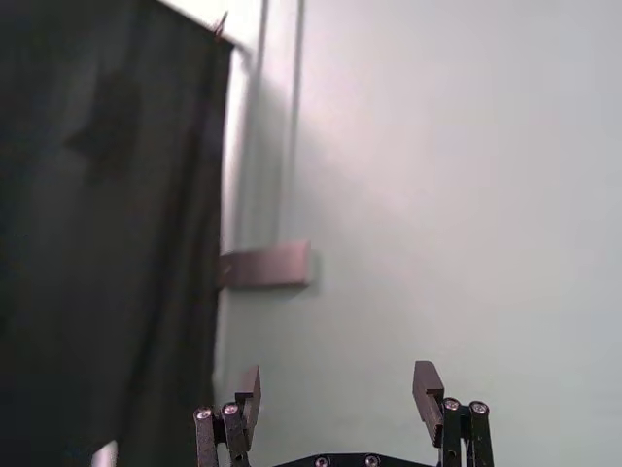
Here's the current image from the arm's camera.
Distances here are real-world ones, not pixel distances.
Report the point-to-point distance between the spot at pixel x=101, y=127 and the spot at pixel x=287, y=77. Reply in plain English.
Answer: Measured in 3D, the distance from the spot at pixel x=101, y=127 to the spot at pixel x=287, y=77 is 19.2 inches.
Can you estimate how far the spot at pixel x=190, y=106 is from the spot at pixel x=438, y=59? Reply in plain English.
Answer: The spot at pixel x=190, y=106 lies at a distance from the spot at pixel x=438, y=59 of about 25.2 inches.
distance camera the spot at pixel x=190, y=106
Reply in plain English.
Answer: The spot at pixel x=190, y=106 sits 40.6 inches from the camera.
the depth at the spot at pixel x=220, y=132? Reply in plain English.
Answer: The image puts the spot at pixel x=220, y=132 at a depth of 43.0 inches.
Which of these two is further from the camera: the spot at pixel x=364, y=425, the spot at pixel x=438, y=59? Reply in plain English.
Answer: Between the spot at pixel x=364, y=425 and the spot at pixel x=438, y=59, the object deeper in the scene is the spot at pixel x=438, y=59.
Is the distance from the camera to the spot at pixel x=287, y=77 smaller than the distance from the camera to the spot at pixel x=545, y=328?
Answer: No.
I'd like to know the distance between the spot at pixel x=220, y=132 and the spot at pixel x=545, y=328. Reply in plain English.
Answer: From the spot at pixel x=220, y=132 to the spot at pixel x=545, y=328 it is 35.9 inches.
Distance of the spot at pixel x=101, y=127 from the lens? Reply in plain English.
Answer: The spot at pixel x=101, y=127 is at a depth of 34.2 inches.
